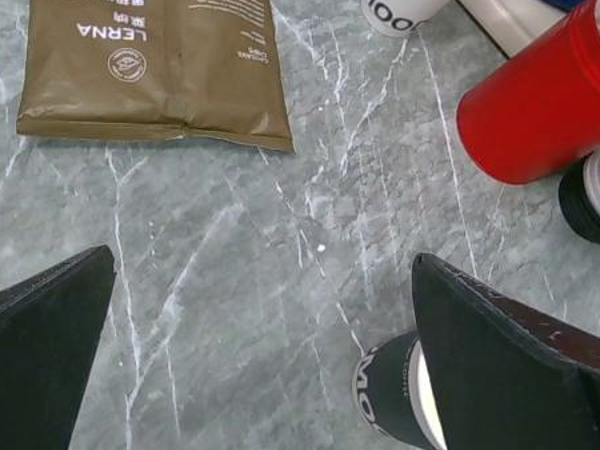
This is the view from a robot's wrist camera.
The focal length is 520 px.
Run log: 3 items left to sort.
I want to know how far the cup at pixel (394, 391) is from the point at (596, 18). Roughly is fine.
Best guess: 11 inches.
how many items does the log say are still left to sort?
The log says 3 items are left to sort.
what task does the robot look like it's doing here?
Probably picking up items from a tabletop
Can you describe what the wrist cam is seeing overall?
The camera looks down at a grey marble-patterned surface, with two dark gripper fingers coming in from the lower edges. A brown packet lies at the top left, and a red cylindrical object and some cup-like items sit along the top and right. A black and white cup-like item is partly hidden by the right finger.
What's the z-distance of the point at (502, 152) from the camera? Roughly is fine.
About 18 inches.
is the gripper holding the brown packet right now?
No, it's lying on the surface.
